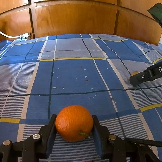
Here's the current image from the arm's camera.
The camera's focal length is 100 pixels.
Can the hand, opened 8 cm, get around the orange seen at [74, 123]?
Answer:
yes
